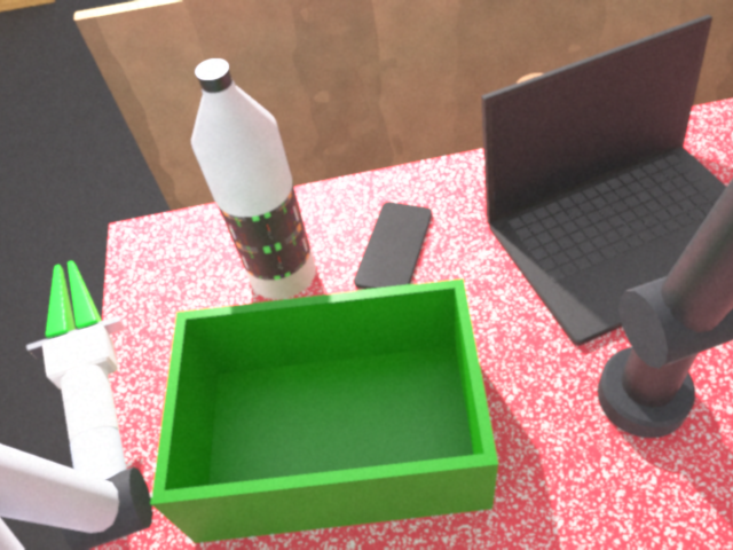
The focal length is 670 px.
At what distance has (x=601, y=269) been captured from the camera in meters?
0.807

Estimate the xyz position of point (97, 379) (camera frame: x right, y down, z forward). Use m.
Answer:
(-0.264, 0.103, 0.674)

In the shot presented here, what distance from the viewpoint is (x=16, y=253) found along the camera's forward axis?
2207 mm

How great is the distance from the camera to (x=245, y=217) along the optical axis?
728mm

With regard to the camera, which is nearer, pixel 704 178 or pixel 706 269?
pixel 706 269

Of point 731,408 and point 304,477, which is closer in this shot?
point 304,477

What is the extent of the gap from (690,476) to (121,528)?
1.783ft

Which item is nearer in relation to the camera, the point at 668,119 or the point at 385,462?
the point at 385,462

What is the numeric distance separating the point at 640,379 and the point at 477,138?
0.816 metres

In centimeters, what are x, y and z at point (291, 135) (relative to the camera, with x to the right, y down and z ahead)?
(-14.2, -26.4, 127.9)

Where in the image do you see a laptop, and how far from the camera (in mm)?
[599, 174], 889 mm

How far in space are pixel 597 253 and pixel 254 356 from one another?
1.424ft

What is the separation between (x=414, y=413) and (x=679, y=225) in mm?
420

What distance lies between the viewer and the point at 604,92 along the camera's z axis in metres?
0.796

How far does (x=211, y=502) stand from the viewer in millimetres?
591

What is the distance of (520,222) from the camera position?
865mm

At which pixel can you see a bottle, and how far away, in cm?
[252, 185], 69.3 cm

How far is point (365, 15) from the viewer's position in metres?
1.110

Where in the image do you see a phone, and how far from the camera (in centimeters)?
[393, 246], 87.0 centimeters

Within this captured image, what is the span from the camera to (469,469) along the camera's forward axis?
57.3 cm
